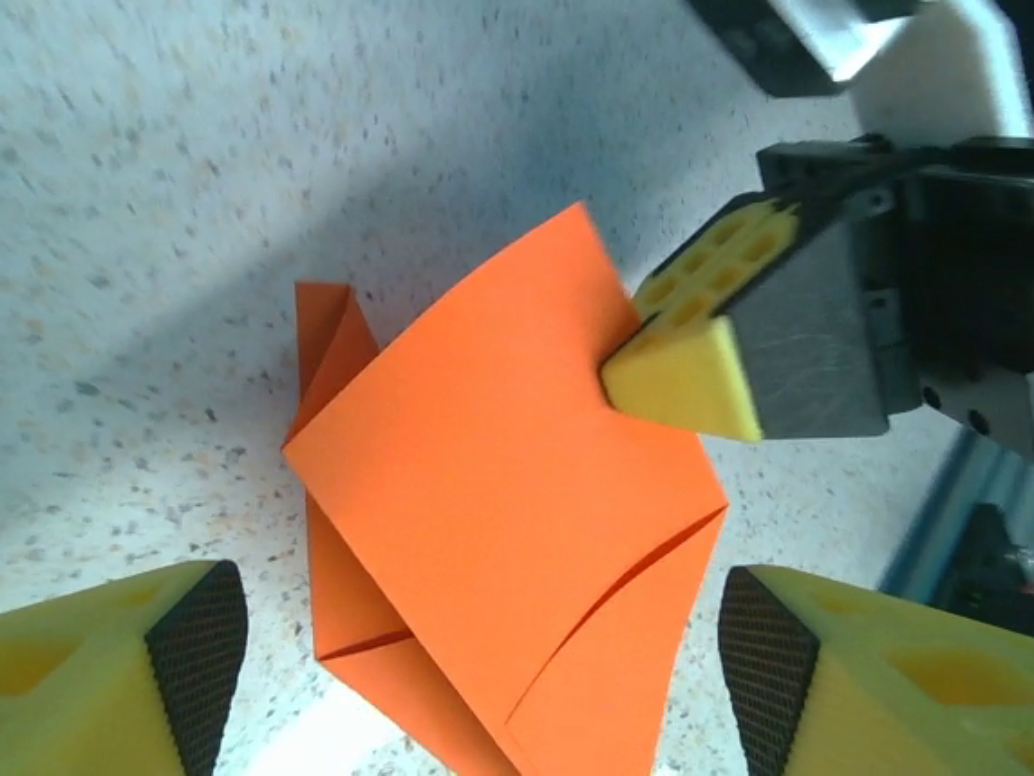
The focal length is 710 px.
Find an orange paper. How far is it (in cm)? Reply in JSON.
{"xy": [514, 536], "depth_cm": 18.0}
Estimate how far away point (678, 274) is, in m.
0.194
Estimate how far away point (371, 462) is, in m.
0.159
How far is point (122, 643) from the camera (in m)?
0.068
